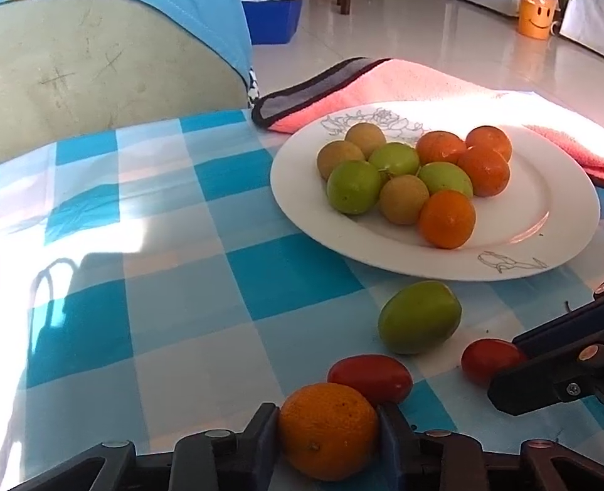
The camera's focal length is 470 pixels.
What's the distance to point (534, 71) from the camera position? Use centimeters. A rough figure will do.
158
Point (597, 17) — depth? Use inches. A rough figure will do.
72
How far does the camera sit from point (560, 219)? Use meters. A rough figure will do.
0.24
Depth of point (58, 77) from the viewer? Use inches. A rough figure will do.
14
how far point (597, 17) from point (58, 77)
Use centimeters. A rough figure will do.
246
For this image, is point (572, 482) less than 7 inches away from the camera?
Yes
